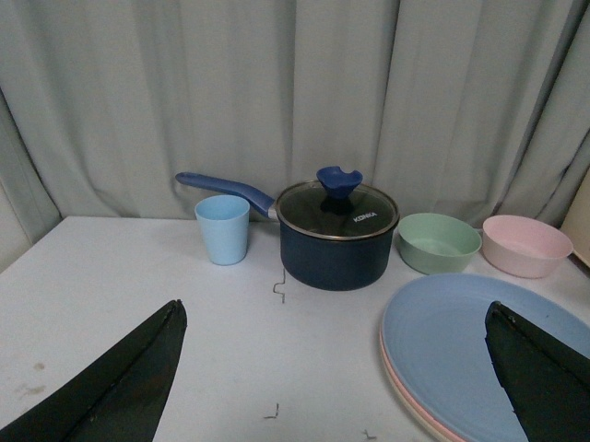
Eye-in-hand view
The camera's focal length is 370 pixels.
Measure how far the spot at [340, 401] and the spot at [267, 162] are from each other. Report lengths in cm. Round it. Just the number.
35

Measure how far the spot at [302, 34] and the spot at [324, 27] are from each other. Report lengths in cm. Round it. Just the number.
3

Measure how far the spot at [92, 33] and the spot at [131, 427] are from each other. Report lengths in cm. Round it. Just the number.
53

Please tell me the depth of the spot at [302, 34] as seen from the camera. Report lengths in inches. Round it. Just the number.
18

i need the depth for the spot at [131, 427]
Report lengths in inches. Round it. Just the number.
3

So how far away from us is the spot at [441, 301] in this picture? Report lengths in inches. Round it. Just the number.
18

